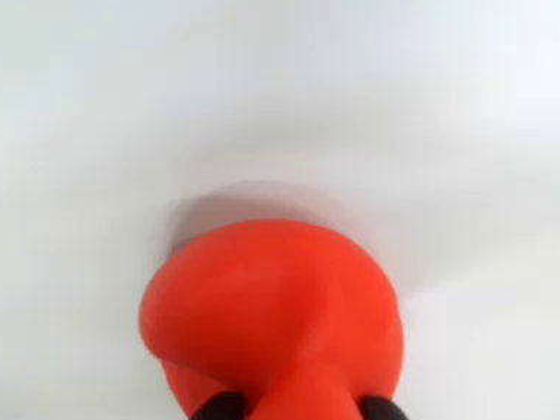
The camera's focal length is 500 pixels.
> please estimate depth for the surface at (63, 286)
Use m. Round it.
0.14 meters
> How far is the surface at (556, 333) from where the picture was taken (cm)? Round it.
12 centimeters
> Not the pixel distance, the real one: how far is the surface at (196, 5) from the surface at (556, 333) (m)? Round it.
0.11 meters
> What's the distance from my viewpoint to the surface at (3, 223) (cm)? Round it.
13 centimeters
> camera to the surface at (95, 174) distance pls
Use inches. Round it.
5 inches
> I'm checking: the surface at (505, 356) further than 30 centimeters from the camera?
No
